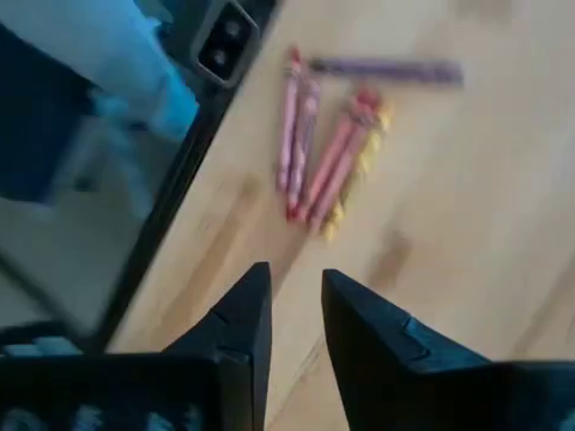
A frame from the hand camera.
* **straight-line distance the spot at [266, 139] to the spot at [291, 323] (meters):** 0.121
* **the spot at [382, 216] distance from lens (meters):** 0.233
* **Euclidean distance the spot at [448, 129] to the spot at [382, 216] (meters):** 0.061
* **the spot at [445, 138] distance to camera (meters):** 0.224
